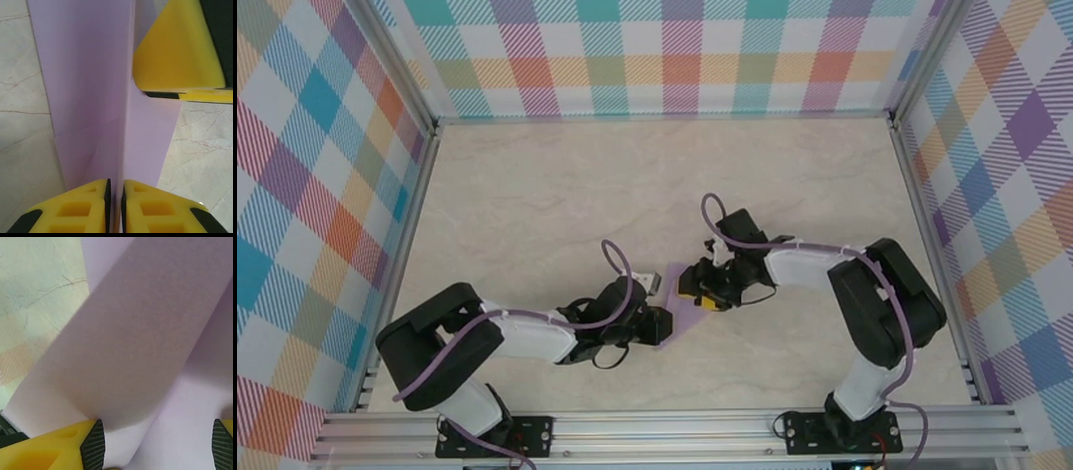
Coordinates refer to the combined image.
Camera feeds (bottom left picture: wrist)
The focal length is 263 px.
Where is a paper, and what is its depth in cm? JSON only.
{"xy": [210, 273], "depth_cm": 7.0}
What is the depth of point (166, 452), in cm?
12.8
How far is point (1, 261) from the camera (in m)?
0.166
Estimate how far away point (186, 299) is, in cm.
7.8
